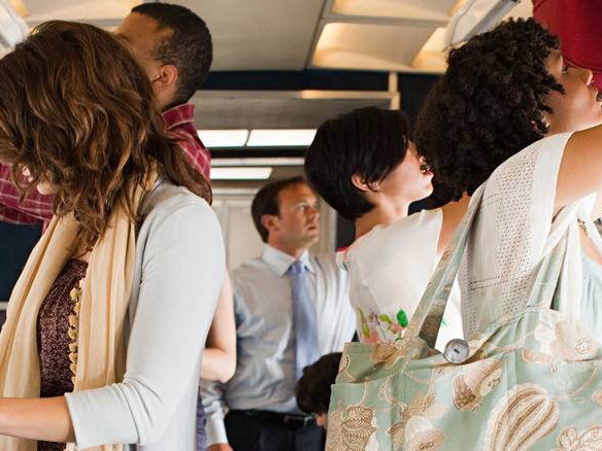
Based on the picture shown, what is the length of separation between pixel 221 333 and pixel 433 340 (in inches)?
33.1

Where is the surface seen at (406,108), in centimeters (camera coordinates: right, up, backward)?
(68, 75, -441)

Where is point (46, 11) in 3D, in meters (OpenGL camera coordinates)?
(-1.20, 1.01, -3.23)

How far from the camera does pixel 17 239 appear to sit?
13.9 ft

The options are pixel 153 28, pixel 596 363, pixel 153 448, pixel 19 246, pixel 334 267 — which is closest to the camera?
pixel 596 363

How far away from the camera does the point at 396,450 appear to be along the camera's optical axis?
96 centimetres

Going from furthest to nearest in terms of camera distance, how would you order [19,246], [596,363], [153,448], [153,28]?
[19,246] > [153,28] > [153,448] > [596,363]

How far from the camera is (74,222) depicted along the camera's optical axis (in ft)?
4.41

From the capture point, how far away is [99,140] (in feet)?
3.68

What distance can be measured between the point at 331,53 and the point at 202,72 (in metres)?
2.41

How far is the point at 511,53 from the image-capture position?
115cm

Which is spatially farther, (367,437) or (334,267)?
(334,267)

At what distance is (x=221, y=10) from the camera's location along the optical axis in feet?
10.9

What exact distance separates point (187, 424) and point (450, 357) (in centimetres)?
52

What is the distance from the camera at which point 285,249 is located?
3.40 meters

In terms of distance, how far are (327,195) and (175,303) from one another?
0.93 m

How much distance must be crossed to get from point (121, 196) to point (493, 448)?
2.40 feet

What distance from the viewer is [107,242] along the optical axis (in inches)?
46.5

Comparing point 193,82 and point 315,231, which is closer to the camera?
point 193,82

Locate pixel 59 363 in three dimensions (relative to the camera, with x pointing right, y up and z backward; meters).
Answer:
(-0.43, -0.25, -1.23)

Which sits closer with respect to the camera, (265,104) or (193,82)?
(193,82)

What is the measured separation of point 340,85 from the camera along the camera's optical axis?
4355 millimetres

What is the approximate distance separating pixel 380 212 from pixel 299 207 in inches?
64.6
